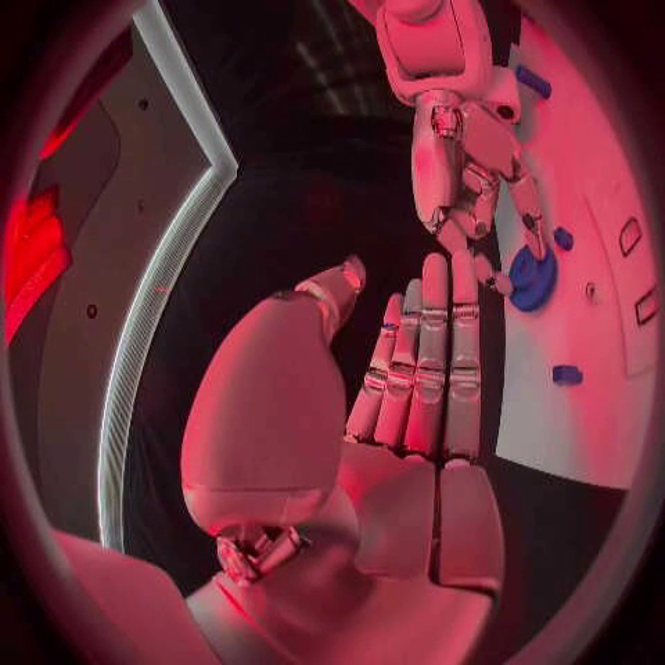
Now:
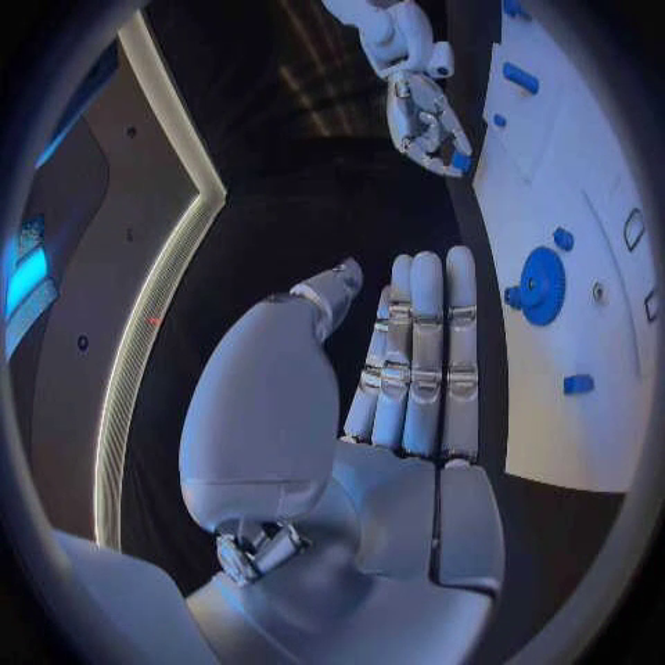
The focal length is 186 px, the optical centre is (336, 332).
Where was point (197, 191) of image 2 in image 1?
[209, 164]
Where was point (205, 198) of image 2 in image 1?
[217, 171]
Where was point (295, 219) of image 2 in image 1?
[307, 196]
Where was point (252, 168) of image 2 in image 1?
[265, 143]
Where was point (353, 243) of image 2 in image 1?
[365, 224]
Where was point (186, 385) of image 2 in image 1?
[193, 355]
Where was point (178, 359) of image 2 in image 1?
[186, 329]
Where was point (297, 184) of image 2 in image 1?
[310, 162]
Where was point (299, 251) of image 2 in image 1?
[310, 228]
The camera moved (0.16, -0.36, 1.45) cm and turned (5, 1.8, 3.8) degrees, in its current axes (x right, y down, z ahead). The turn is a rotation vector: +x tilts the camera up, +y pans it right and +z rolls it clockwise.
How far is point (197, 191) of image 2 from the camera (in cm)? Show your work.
In image 1: (209, 164)
Lens distortion: too large to triangulate
Estimated depth ≈ 108.8 cm
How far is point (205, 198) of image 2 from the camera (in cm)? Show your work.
In image 1: (217, 171)
Lens distortion: too large to triangulate
Estimated depth ≈ 115.7 cm
